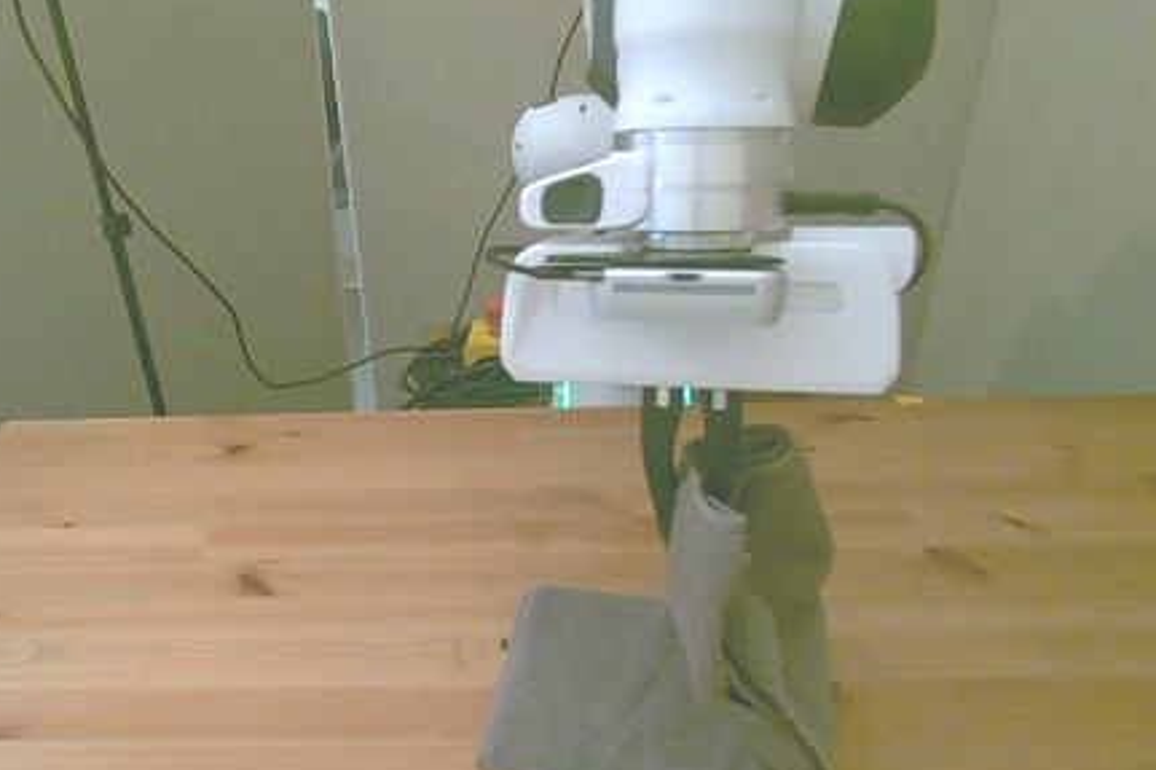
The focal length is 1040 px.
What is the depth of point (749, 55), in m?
0.464
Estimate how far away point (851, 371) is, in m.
0.509
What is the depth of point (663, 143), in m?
0.480
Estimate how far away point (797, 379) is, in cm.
51.8
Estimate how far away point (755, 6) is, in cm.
45.5
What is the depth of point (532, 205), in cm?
51.4
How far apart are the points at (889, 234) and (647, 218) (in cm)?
11.7
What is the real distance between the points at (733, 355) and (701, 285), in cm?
3.8
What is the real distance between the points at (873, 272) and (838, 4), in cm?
14.6
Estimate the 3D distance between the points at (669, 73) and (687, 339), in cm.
12.6
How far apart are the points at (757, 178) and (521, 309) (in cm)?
13.2
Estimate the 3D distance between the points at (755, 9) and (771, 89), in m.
0.036
